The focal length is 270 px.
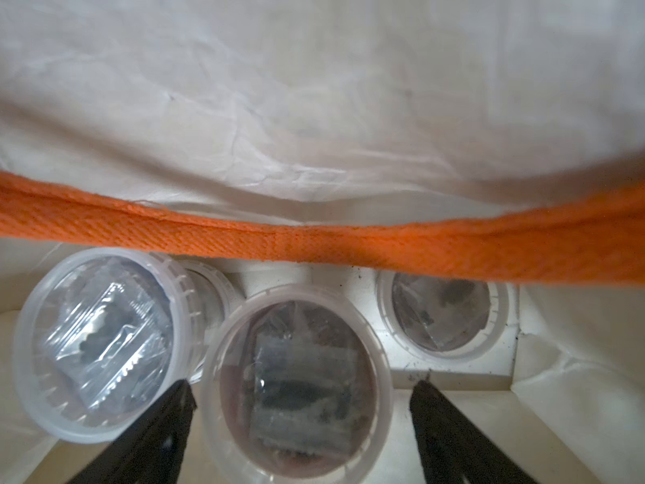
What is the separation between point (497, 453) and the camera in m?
0.066

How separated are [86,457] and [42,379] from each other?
0.082 m

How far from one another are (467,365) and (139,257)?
23.1 centimetres

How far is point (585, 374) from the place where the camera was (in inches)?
6.43

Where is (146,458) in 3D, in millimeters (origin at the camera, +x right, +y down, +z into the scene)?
(-46, 52, 66)

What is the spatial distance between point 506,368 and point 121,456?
0.812 feet

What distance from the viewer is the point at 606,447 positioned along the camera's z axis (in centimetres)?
15.1

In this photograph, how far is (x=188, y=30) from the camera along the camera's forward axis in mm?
48

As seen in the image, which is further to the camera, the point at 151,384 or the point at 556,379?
the point at 556,379

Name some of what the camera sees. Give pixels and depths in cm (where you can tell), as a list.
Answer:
- purplish jar (297, 389): 9.7 cm
- clear-looking jar (99, 347)

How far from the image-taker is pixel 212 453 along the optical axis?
8.8 centimetres

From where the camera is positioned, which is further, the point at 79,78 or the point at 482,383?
the point at 482,383

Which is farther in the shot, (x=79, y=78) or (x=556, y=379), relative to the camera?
(x=556, y=379)

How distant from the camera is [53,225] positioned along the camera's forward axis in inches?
2.35

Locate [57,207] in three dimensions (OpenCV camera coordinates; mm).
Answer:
(-64, -8, 59)

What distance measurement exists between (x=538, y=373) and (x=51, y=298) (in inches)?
10.56

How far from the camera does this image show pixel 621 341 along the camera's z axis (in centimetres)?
14.8

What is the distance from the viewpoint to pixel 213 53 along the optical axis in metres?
0.051
